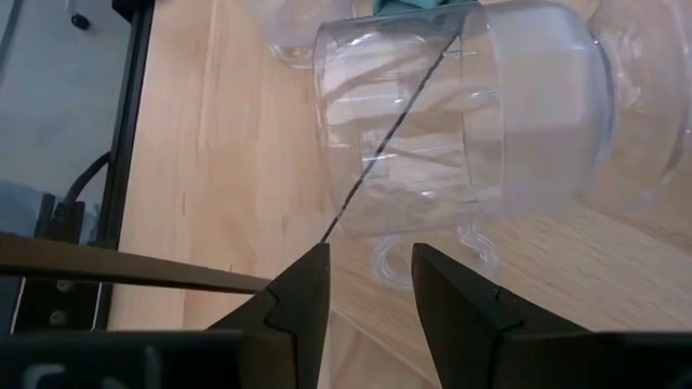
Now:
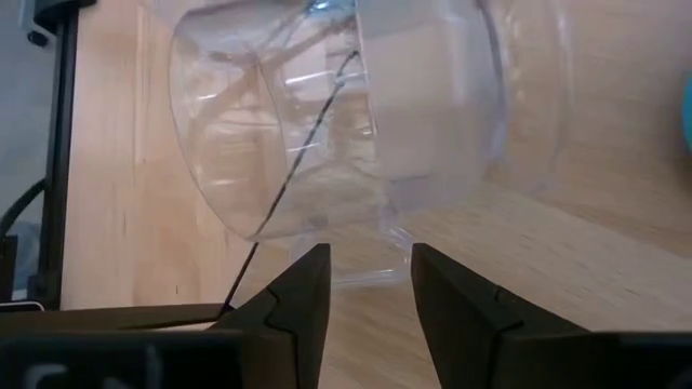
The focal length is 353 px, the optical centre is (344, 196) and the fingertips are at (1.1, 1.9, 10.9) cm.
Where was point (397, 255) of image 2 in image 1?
[475, 258]
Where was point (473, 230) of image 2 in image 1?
[543, 239]
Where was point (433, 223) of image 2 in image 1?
[506, 229]
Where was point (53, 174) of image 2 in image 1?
[117, 149]
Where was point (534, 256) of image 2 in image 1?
[601, 268]
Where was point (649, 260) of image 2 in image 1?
out of view
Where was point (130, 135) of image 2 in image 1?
[196, 118]
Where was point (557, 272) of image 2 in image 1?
[623, 285]
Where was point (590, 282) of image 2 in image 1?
[656, 297]
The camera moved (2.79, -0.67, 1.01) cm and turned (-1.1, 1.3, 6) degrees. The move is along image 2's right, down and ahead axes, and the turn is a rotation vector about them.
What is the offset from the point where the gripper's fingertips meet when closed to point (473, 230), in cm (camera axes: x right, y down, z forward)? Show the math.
Match in image 1: (543, 239)
Lens distortion: small
With the camera's turn undone = (543, 239) rotated by (1.1, -1.3, -6) degrees = (535, 211)
Disparity in x = 535 - 473 = 62 px
Pixels from centre = 535 - 344 = 191 px
Depth = (focal length * move right - pixels from centre * move ahead) / disparity = (353 * 2.79 - 191 * 1.01) / 62 = (984.87 - 192.91) / 62 = 791.96 / 62 = 12.8 cm
Right of the camera = (x - centre x) * depth / focal length = (473 - 344) * 12.8 / 353 = 4.7 cm
Down from the camera = (y - centre y) * depth / focal length = (230 - 196) * 12.8 / 353 = 1.2 cm
From the fingertips = (right, down, depth) - fingertips = (4.7, 1.2, 12.8) - (1.1, 1.9, 10.9) = (3.6, -0.7, 1.9) cm
Is that point where the fingertips would close? no
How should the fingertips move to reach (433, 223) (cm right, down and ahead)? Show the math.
Match in image 1: (506, 229)
Lens distortion: small
With the camera's turn undone = (506, 229) rotated by (1.1, -1.3, -6) degrees = (498, 205)
Disparity in x = 498 - 433 = 65 px
Pixels from centre = 498 - 344 = 154 px
Depth = (focal length * move right - pixels from centre * move ahead) / disparity = (353 * 2.79 - 154 * 1.01) / 65 = (984.87 - 155.54) / 65 = 829.33 / 65 = 12.8 cm
Right of the camera = (x - centre x) * depth / focal length = (433 - 344) * 12.8 / 353 = 3.2 cm
Down from the camera = (y - centre y) * depth / focal length = (223 - 196) * 12.8 / 353 = 1.0 cm
From the fingertips = (right, down, depth) - fingertips = (3.2, 1.0, 12.8) - (1.1, 1.9, 10.9) = (2.1, -0.9, 1.9) cm
Is that point where the fingertips would close? no
